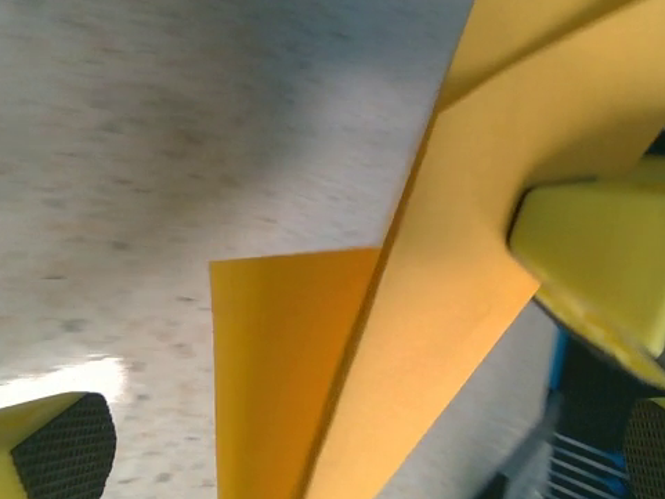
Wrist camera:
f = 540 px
The displacement from the fingertips to the paper @ x=589, y=38 in the end-effector frame is 2 inches to the right, 2 inches up and 2 inches forward.
